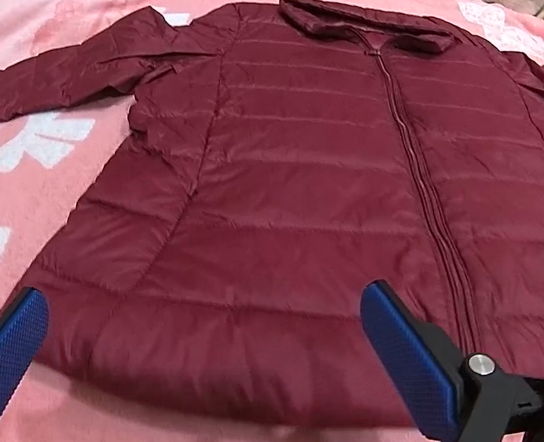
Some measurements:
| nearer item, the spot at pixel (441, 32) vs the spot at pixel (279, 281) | The spot at pixel (279, 281). |
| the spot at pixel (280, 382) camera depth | 161 mm. |
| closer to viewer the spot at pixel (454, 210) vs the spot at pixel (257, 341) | The spot at pixel (257, 341). |
